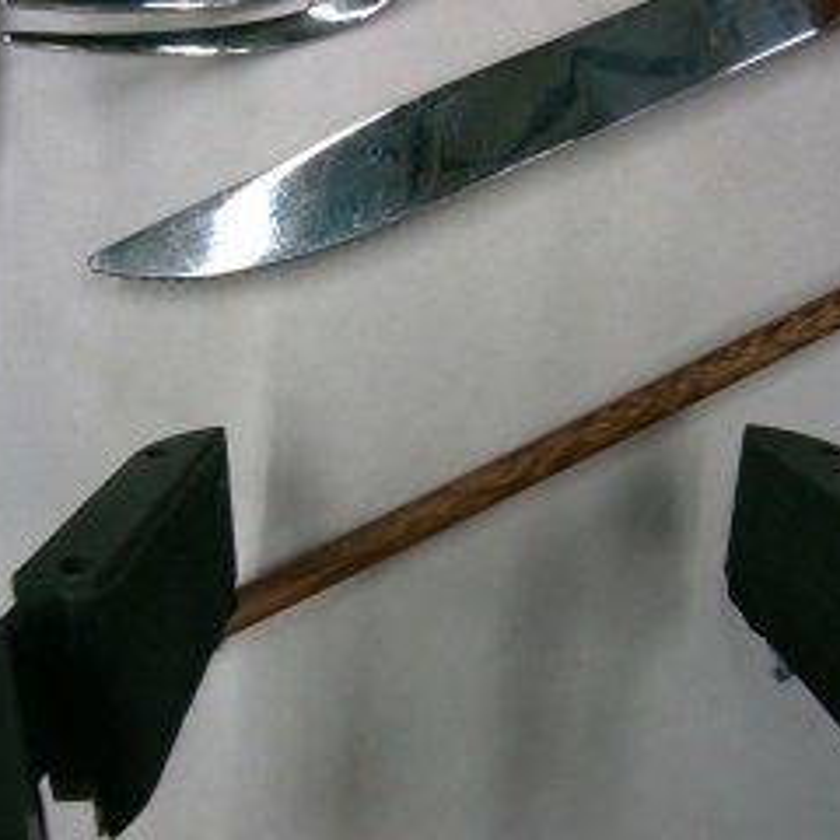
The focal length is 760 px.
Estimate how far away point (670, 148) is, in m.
0.112
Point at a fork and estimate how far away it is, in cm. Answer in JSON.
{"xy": [204, 43], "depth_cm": 11.4}
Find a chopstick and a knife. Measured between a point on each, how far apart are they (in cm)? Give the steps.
Chopstick: pixel (666, 393), depth: about 11.2 cm
Knife: pixel (638, 61), depth: about 10.8 cm
Difference across the image: about 4.8 cm
Depth difference = 11.2 - 10.8 = 0.4 cm
Straight-line distance = sqrt(difference across the image^2 + depth difference^2) = sqrt(4.8^2 + 0.4^2) = 4.8 cm
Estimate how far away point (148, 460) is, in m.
0.085
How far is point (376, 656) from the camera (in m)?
0.118
